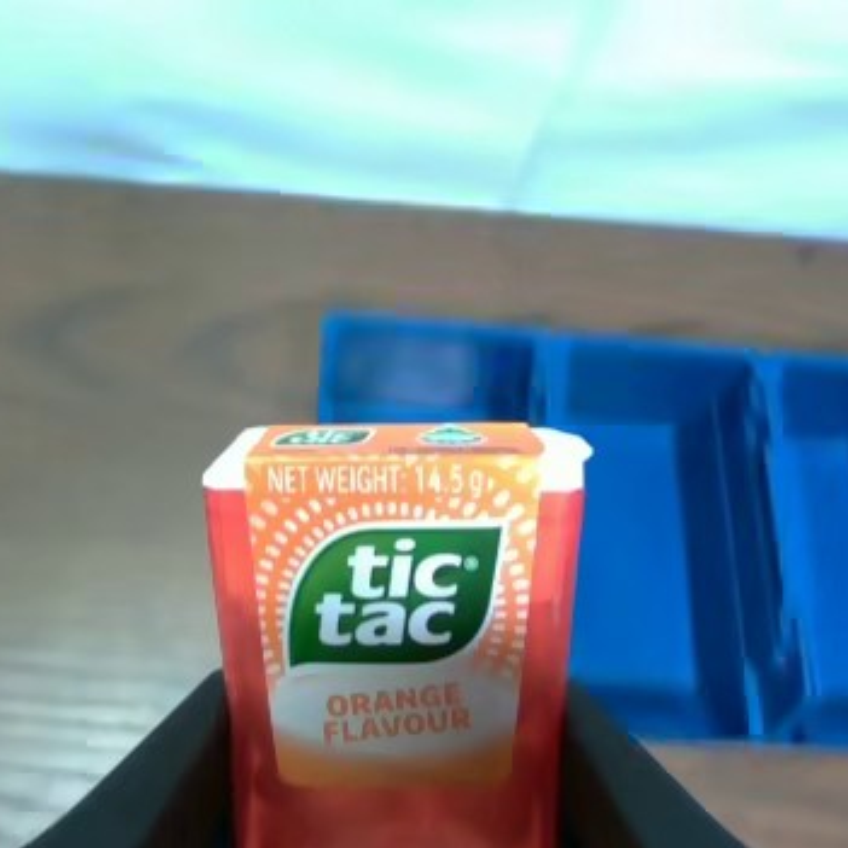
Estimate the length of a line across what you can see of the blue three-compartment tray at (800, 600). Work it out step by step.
Physical size ≈ 17.1 cm
Edge pixels: (664, 739), (700, 346)
Size in the image = √((700 − 664)² + (739 − 346)²) = 395 px
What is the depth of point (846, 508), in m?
0.410
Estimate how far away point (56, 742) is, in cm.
33.9
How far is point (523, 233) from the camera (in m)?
0.457
